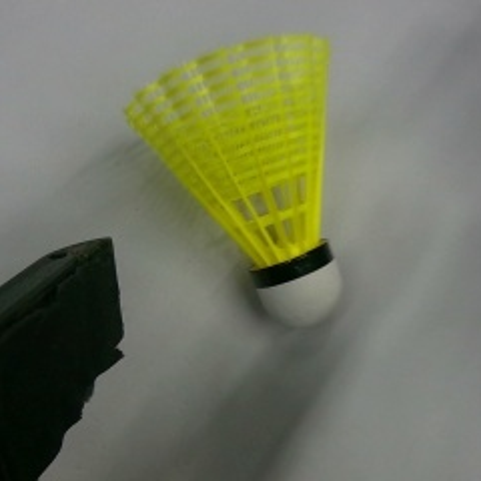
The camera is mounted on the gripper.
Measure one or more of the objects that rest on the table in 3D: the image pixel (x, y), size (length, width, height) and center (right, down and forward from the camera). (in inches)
yellow shuttlecock: [241, 127], [2.7, 2.1, 2.3], [0.1, -0.3, 5.1] in

